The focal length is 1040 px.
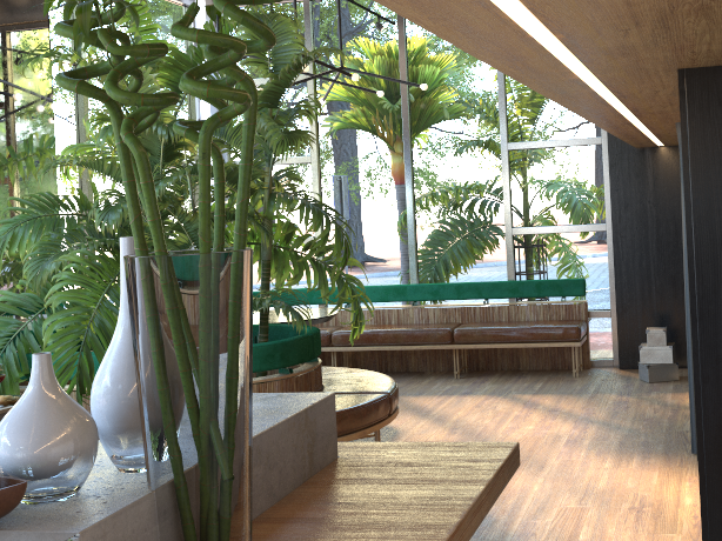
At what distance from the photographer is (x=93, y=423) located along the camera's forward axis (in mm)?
1700

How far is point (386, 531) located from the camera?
74.6 inches

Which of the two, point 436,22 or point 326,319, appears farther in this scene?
point 326,319

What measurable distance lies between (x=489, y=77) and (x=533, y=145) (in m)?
0.80

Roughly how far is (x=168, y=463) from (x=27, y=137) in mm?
6222

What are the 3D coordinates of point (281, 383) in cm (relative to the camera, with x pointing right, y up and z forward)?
(-47, -67, 638)

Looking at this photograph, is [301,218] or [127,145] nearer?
[127,145]

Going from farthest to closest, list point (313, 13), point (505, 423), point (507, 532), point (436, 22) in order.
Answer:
point (313, 13)
point (505, 423)
point (507, 532)
point (436, 22)

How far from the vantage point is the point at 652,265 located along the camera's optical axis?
933cm

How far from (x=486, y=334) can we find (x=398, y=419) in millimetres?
1732

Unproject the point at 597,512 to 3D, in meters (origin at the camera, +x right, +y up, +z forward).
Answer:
(1.22, -1.24, 5.35)

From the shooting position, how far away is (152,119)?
188 cm

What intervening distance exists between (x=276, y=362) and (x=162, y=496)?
4.69m

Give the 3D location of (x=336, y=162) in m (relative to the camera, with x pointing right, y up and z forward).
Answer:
(-0.24, 1.08, 10.46)

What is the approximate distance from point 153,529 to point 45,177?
630 cm

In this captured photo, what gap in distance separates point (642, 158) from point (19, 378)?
5613 mm

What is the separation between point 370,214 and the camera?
409 inches

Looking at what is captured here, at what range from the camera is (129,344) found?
5.95 feet

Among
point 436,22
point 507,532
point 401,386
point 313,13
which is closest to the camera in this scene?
point 436,22

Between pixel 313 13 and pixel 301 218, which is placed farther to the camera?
pixel 313 13

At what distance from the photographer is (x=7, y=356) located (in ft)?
21.2

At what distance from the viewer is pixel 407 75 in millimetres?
10140

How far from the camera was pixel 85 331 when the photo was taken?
671 cm
